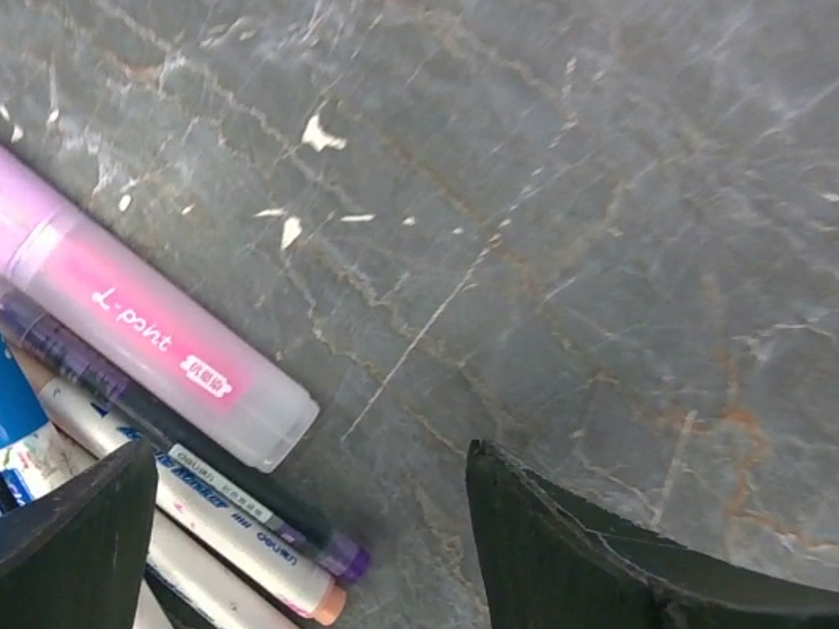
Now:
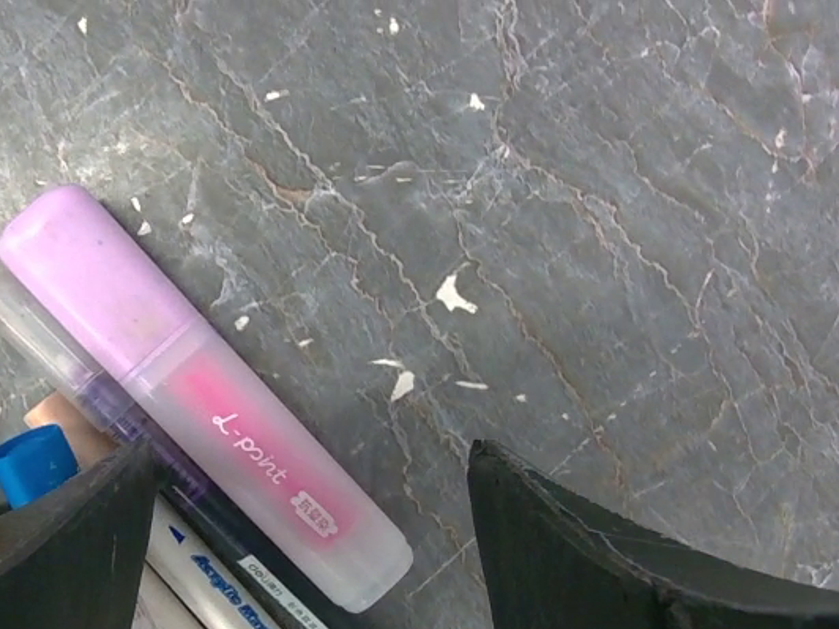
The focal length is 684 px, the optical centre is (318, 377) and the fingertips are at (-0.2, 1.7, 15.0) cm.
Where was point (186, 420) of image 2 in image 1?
[68, 300]
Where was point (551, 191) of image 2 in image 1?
[392, 15]
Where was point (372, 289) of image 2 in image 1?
[240, 145]
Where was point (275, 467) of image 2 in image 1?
[159, 335]
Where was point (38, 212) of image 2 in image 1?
out of view
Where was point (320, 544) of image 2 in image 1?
[218, 405]
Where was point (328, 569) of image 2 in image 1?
[231, 430]
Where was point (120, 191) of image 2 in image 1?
out of view
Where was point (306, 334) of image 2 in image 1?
[187, 201]
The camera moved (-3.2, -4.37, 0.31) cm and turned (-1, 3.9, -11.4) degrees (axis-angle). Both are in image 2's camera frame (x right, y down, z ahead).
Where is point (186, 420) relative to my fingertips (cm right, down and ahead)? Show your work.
In image 1: (68, 300)
Lens distortion: small
With the camera's turn undone = (68, 300) rotated by (1, -3.9, 11.4) degrees = (36, 232)
Parallax in y = 232 - 420 = -188 px
Pixels from centre = 232 - 377 = -145 px
Depth = (focal length * move down - pixels from centre * move ahead) / parallax = (684 * (-4.37) - (-145) * 0.31) / (-188) = (-2989.08 - (-44.95)) / (-188) = -2944.13 / (-188) = 15.7 cm
Right of the camera = (x - centre x) * depth / focal length = (186 - 318) * 15.7 / 684 = -3.0 cm
Down from the camera = (y - centre y) * depth / focal length = (420 - 377) * 15.7 / 684 = 1.0 cm
From the fingertips = (right, down, depth) - fingertips = (-3.0, 1.0, 15.7) - (-0.2, 1.7, 15.0) = (-2.8, -0.7, 0.7) cm
Between the fingers? maybe
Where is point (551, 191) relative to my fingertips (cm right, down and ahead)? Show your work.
In image 1: (392, 15)
Lens distortion: small
With the camera's turn undone = (392, 15) rotated by (1, -3.9, 11.4) degrees = (417, 20)
Parallax in y = 20 - 191 = -171 px
Pixels from centre = 20 - 377 = -357 px
Depth = (focal length * move down - pixels from centre * move ahead) / parallax = (684 * (-4.37) - (-357) * 0.31) / (-171) = (-2989.08 - (-110.67)) / (-171) = -2878.41 / (-171) = 16.8 cm
Right of the camera = (x - centre x) * depth / focal length = (551 - 318) * 16.8 / 684 = 5.7 cm
Down from the camera = (y - centre y) * depth / focal length = (191 - 377) * 16.8 / 684 = -4.6 cm
From the fingertips = (right, down, depth) - fingertips = (5.7, -4.6, 16.8) - (-0.2, 1.7, 15.0) = (5.9, -6.3, 1.8) cm
Between the fingers? no
